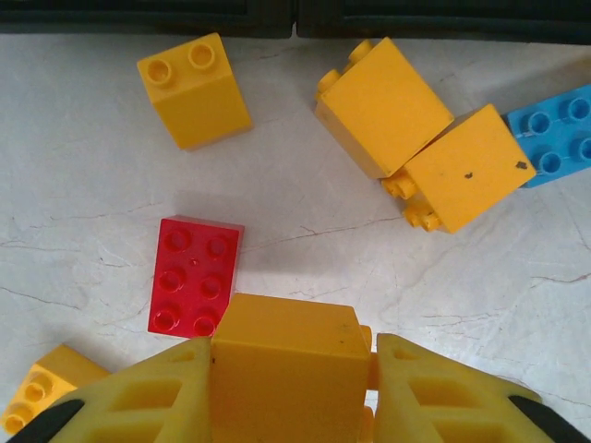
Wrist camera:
Input: What distance is the yellow lego near (287, 365) from the camera at?
A. 24 cm B. 43 cm C. 8 cm D. 14 cm
Output: C.
Input: How far from the camera would you say the red lego near (196, 275) is?
A. 6 cm B. 15 cm C. 9 cm D. 23 cm
Output: B.
Input: Range to the spot at (16, 29)?
A. 27 cm B. 6 cm C. 13 cm D. 3 cm
Output: C.
